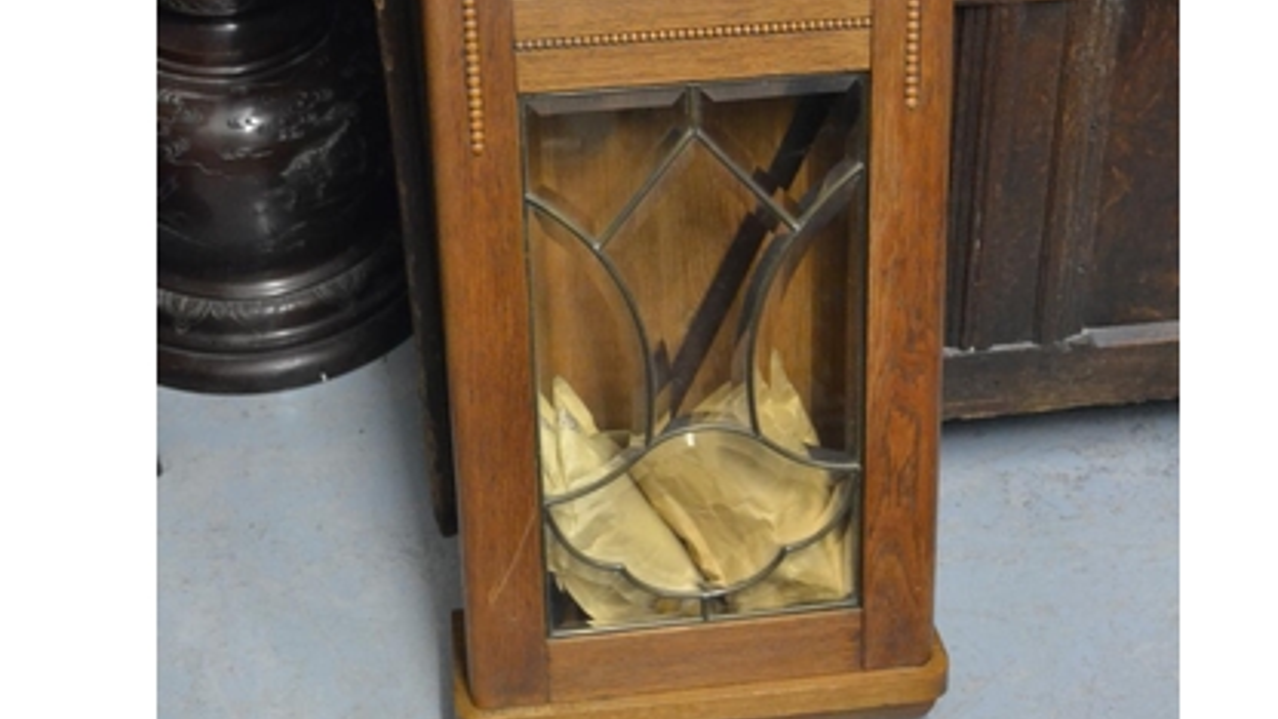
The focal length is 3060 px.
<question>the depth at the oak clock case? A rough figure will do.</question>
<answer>6 feet</answer>
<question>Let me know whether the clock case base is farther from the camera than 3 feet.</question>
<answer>yes</answer>
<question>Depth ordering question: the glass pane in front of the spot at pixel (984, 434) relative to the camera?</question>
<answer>yes</answer>
